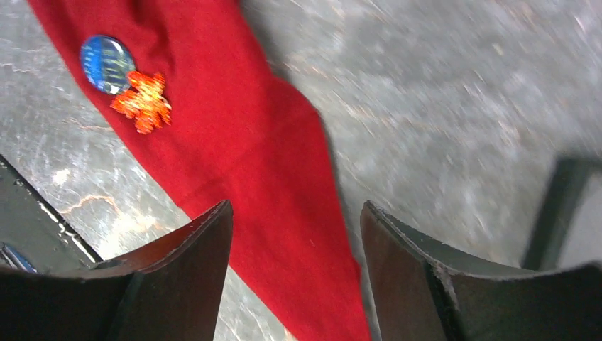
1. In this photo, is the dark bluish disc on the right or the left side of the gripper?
Left.
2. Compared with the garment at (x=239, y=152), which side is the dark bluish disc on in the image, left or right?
Left.
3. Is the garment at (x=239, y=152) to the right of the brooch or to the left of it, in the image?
Right.
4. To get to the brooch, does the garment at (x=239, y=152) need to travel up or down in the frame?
Up.
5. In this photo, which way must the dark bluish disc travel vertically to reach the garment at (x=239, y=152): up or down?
Down.
